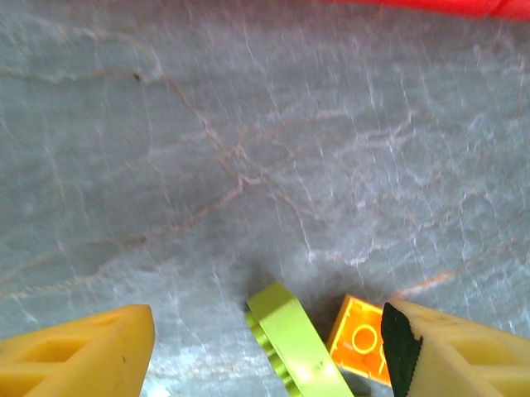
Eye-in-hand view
**Suppose I mirror this picture across its horizontal axis. Would the orange lego at x=356, y=339 then appear on the right or left?
(A) right (B) left**
A

**A hand reaching in from which edge of the photo is less likely to knock the orange lego at x=356, y=339, right or left?
(A) right (B) left**
B

